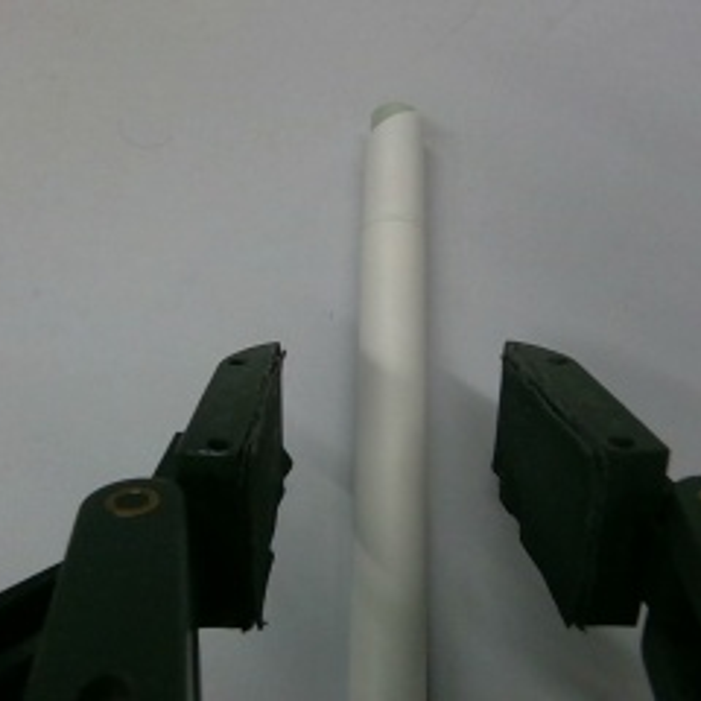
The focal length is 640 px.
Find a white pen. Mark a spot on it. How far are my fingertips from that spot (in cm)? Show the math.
Where the fingertips would meet: pixel (388, 387), depth ≈ 11.2 cm
White pen: pixel (392, 363), depth ≈ 11.8 cm
Forward = object depth − fingertip depth = 11.8 − 11.2 = 0.6 cm
Right of the fingertips ≈ 0.1 cm
Down from the fingertips ≈ -0.4 cm
Total distance = √(forward² + right² + down²) = √(0.6² + 0.1² + (-0.4)²) = 0.7 cm
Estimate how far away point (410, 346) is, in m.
0.12
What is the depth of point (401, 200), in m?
0.13
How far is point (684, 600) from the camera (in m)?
0.06
